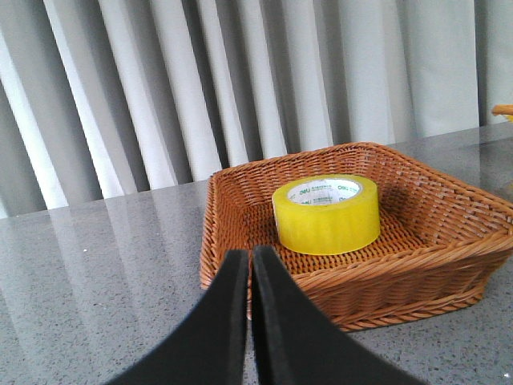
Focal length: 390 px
From the camera, how far is the tape at pixel column 325, row 214? Use a full sentence.
=> Measured from the camera, the tape at pixel column 325, row 214 is 379 millimeters away.
Do you know how wide the tape at pixel column 325, row 214 is? Use a full sentence.
=> Measured across, the tape at pixel column 325, row 214 comes to 108 millimeters.
